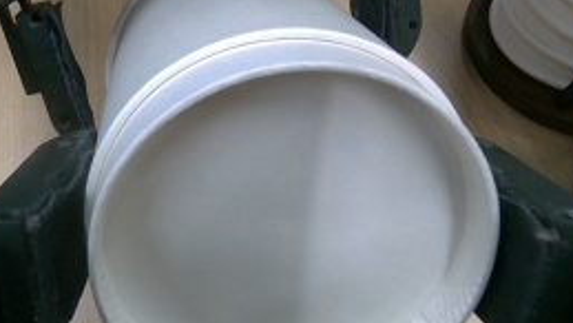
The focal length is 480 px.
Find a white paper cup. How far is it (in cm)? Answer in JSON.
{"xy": [293, 200], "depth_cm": 7.0}
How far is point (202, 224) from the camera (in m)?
0.07
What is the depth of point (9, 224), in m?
0.06
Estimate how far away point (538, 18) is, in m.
0.18
